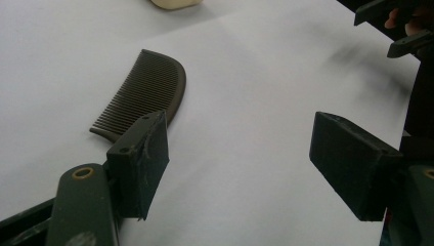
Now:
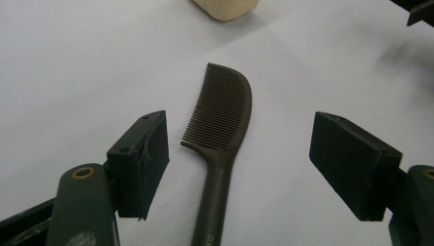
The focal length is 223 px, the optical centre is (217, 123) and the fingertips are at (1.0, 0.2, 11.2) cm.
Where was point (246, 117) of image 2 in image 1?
[174, 105]
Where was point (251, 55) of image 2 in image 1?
[194, 45]
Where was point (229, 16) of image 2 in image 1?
[173, 5]
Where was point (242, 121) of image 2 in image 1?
[168, 108]
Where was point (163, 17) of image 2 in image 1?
[98, 1]
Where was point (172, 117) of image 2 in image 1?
[89, 103]
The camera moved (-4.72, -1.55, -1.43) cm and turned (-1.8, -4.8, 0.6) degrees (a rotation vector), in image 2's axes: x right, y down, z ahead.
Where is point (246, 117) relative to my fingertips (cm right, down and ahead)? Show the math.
Match in image 1: (174, 105)
Lens distortion: small
Without the rotation = (174, 105) rotated by (1.8, 4.8, -0.6) degrees = (193, 99)
Disparity in x = 193 - 246 = -53 px
Pixels from centre = 193 - 217 = -24 px
Depth = (focal length * move right - pixels from centre * move ahead) / disparity = (223 * (-4.72) - (-24) * (-1.43)) / (-53) = (-1052.56 - 34.32) / (-53) = -1086.88 / (-53) = 20.5 cm
Right of the camera = (x - centre x) * depth / focal length = (246 - 217) * 20.5 / 223 = 2.7 cm
Down from the camera = (y - centre y) * depth / focal length = (117 - 123) * 20.5 / 223 = -0.6 cm
Offset = (right, down, depth) - fingertips = (2.7, -0.6, 20.5) - (1.0, 0.2, 11.2) = (1.7, -0.8, 9.3) cm
Between the fingers? no
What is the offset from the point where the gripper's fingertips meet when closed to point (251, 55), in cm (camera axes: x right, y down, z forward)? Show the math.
Match in image 1: (194, 45)
Lens distortion: small
Without the rotation = (194, 45) rotated by (1.8, 4.8, -0.6) degrees = (212, 38)
Disparity in x = 212 - 251 = -39 px
Pixels from centre = 212 - 217 = -5 px
Depth = (focal length * move right - pixels from centre * move ahead) / disparity = (223 * (-4.72) - (-5) * (-1.43)) / (-39) = (-1052.56 - 7.15) / (-39) = -1059.71 / (-39) = 27.2 cm
Right of the camera = (x - centre x) * depth / focal length = (251 - 217) * 27.2 / 223 = 4.1 cm
Down from the camera = (y - centre y) * depth / focal length = (55 - 123) * 27.2 / 223 = -8.3 cm
Offset = (right, down, depth) - fingertips = (4.1, -8.3, 27.2) - (1.0, 0.2, 11.2) = (3.1, -8.5, 16.0) cm
Between the fingers? no
